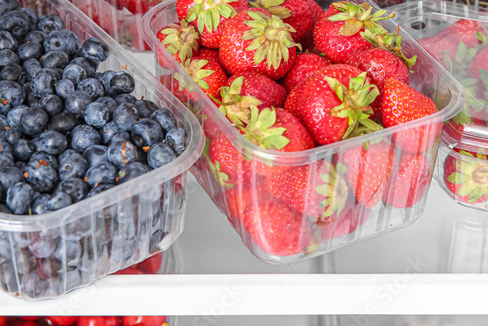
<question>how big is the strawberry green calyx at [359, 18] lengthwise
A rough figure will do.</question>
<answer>3cm</answer>
